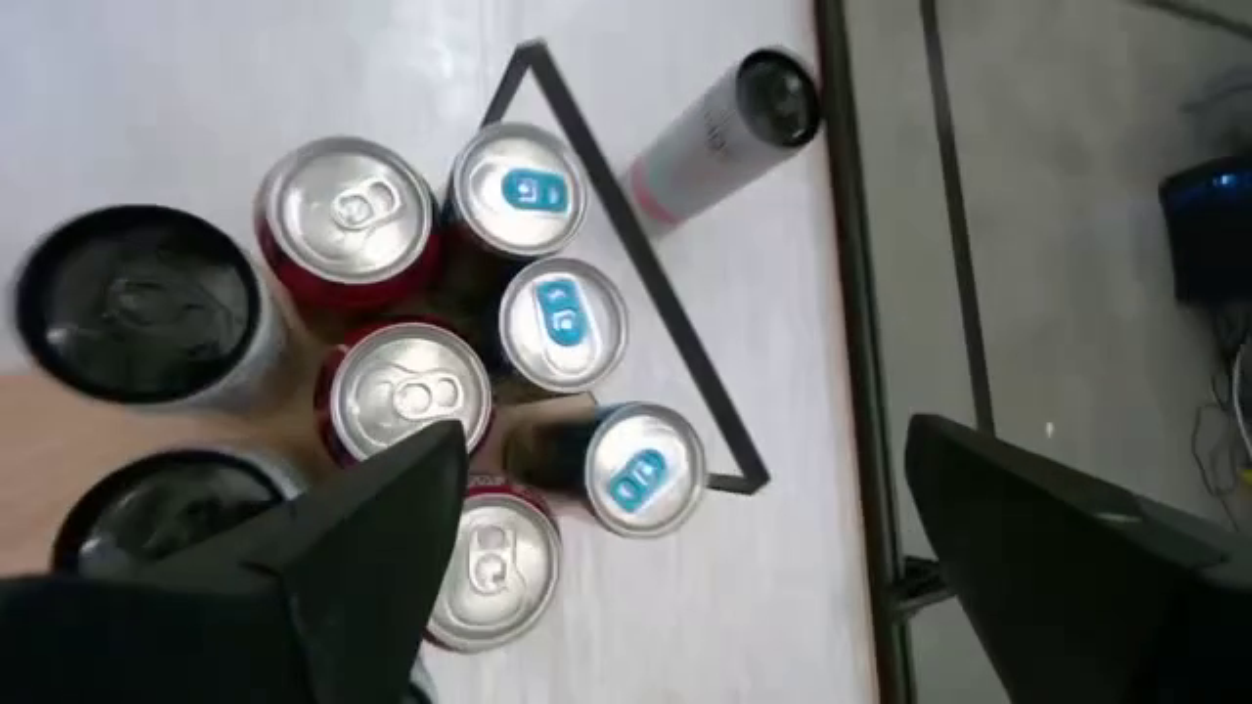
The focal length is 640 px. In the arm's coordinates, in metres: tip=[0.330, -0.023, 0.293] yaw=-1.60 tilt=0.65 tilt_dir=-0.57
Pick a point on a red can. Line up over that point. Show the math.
Red can: pixel (345, 198)
Where the gripper would land: (456, 464)
Gap right in the picture ~ -0.065 m
Gap up in the picture ~ 0.091 m
Picture right, in the arm's axes = (cos(yaw), sin(yaw)) = (cos(-1.60), sin(-1.60)) = (-0.029, -1.000)
Picture up, in the arm's axes = (-sin(yaw), cos(yaw)) = (1.000, -0.029)
Move = gap right * picture right + gap up * picture up = -0.065 * (-0.029, -1.000) + 0.091 * (1.000, -0.029) = (0.093, 0.062) m
New position = tip + move = (0.330, -0.023) + (0.093, 0.062) = (0.423, 0.039) m
Length of the move = sqrt(0.093**2 + 0.062**2) = 0.112 m
Lined up before the move (within 0.02 m)? 0.112 >= 0.02, so no
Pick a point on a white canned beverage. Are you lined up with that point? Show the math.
White canned beverage: pixel (750, 124)
Where the gripper would land: (456, 464)
Gap right in the picture ~ 0.114 m
Gap up in the picture ~ 0.166 m
Picture right, in the arm's axes = (cos(yaw), sin(yaw)) = (cos(-1.60), sin(-1.60)) = (-0.029, -1.000)
Picture up, in the arm's axes = (-sin(yaw), cos(yaw)) = (1.000, -0.029)
Move = gap right * picture right + gap up * picture up = 0.114 * (-0.029, -1.000) + 0.166 * (1.000, -0.029) = (0.163, -0.119) m
New position = tip + move = (0.330, -0.023) + (0.163, -0.119) = (0.493, -0.142) m
Length of the move = sqrt(0.163**2 + (-0.119)**2) = 0.202 m
Lined up (within 0.02 m)? 0.202 >= 0.02, so no
